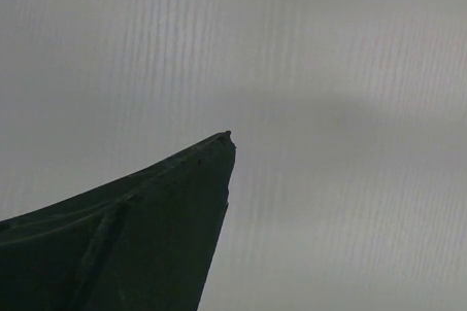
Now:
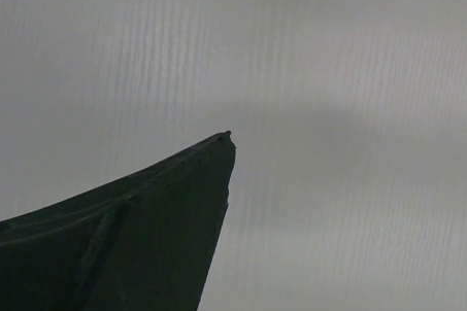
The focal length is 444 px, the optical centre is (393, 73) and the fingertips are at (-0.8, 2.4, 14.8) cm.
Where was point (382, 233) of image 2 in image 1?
[393, 232]
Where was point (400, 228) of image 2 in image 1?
[411, 226]
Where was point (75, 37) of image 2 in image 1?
[78, 28]
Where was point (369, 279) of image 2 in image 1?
[378, 279]
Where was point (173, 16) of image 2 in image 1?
[179, 7]
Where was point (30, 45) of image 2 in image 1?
[32, 36]
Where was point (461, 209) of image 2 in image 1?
out of view
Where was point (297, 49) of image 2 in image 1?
[307, 41]
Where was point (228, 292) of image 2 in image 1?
[234, 288]
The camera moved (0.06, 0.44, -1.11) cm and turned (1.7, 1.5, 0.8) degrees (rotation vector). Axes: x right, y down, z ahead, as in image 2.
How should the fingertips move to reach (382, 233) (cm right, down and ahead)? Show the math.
Same point in image 1: (393, 232)
Lens distortion: small
With the camera's turn undone = (393, 232) rotated by (-1.7, -1.5, -0.8) degrees = (384, 247)
Shift in y = 247 - 233 = 14 px
Pixels from centre = 247 - 73 = 174 px
Depth = (focal length × move down - pixels from centre × move ahead) / shift = (444 × 0.44 - 174 × (-1.11)) / 14 = (195.36 - (-193.14)) / 14 = 388.5 / 14 = 27.8 cm
Right of the camera = (x - centre x) × depth / focal length = (382 - 393) × 27.8 / 444 = -0.7 cm
Down from the camera = (y - centre y) × depth / focal length = (233 - 73) × 27.8 / 444 = 10.0 cm
From the fingertips = (right, down, depth) - fingertips = (-0.7, 10.0, 27.8) - (-0.8, 2.4, 14.8) = (0.1, 7.6, 13.0) cm
Between the fingers? no
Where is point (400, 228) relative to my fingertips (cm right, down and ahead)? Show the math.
Same point in image 1: (411, 226)
Lens distortion: small
With the camera's turn undone = (411, 226) rotated by (-1.7, -1.5, -0.8) degrees = (402, 241)
Shift in y = 241 - 228 = 13 px
Pixels from centre = 241 - 73 = 168 px
Depth = (focal length × move down - pixels from centre × move ahead) / shift = (444 × 0.44 - 168 × (-1.11)) / 13 = (195.36 - (-186.48)) / 13 = 381.84 / 13 = 29.4 cm
Right of the camera = (x - centre x) × depth / focal length = (400 - 393) × 29.4 / 444 = 0.5 cm
Down from the camera = (y - centre y) × depth / focal length = (228 - 73) × 29.4 / 444 = 10.3 cm
From the fingertips = (right, down, depth) - fingertips = (0.5, 10.3, 29.4) - (-0.8, 2.4, 14.8) = (1.3, 7.9, 14.6) cm
Between the fingers? no
